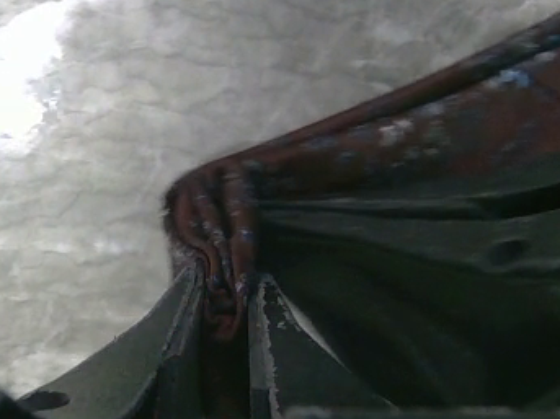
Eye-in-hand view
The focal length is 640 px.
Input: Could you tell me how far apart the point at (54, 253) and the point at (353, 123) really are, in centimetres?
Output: approximately 9.2 cm
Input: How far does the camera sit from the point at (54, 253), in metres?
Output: approximately 0.180 m
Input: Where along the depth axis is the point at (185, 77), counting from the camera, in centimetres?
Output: approximately 16.7 cm
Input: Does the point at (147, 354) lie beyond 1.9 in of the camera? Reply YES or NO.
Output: YES
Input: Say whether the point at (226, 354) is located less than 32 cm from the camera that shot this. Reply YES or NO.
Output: YES
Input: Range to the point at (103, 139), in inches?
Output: approximately 6.7 in
